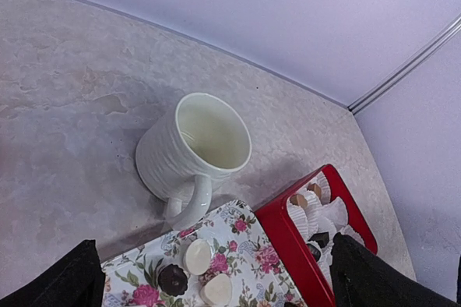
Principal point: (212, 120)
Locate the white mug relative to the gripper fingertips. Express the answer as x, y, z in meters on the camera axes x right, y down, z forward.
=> (-0.038, -0.024, 0.147)
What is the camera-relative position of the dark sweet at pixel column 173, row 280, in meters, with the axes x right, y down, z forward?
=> (-0.035, 0.141, 0.214)
